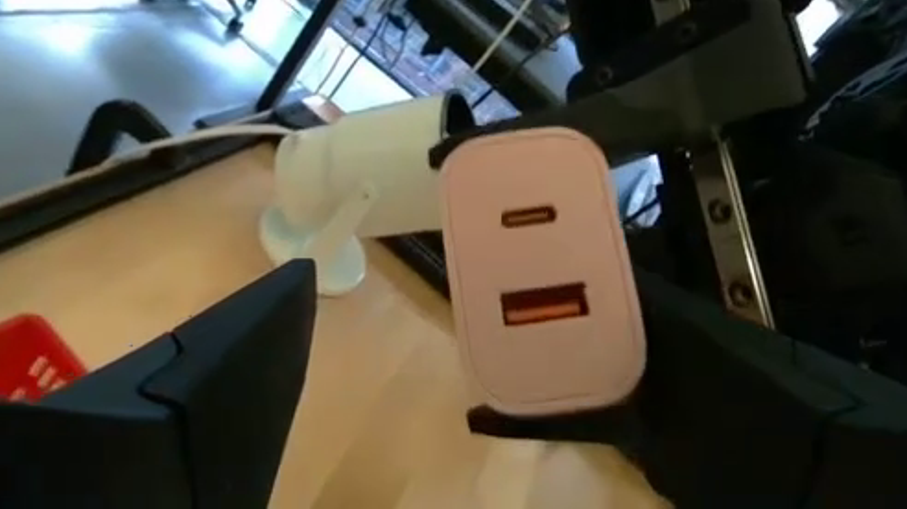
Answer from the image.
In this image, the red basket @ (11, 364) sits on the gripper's left.
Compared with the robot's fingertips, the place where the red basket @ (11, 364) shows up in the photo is lower.
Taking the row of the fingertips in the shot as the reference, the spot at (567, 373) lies below it.
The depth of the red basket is 11.0 inches.
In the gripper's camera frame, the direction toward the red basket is down.
